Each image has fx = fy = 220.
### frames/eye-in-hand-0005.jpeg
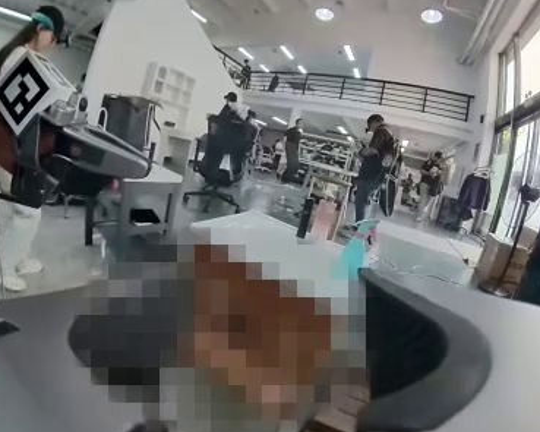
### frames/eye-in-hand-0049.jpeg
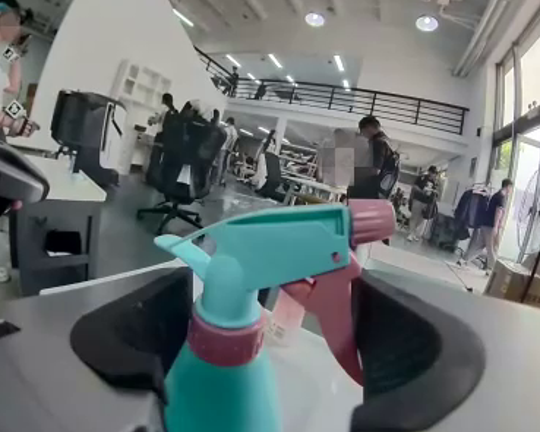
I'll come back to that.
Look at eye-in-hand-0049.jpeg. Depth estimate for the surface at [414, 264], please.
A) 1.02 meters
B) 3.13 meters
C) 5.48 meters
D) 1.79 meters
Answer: B
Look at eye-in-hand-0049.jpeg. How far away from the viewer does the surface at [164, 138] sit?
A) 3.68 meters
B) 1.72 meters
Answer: B
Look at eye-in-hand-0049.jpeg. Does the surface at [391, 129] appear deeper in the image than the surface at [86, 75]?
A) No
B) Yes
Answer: B
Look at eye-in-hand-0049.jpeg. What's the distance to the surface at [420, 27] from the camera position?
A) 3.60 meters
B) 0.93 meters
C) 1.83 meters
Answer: A
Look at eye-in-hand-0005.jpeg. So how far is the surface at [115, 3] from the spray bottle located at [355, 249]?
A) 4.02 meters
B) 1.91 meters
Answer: A
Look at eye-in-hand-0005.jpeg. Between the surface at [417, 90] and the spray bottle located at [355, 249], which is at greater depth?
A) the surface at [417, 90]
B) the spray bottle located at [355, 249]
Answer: A
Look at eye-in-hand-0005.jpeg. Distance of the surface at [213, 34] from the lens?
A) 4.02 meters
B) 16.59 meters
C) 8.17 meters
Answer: C
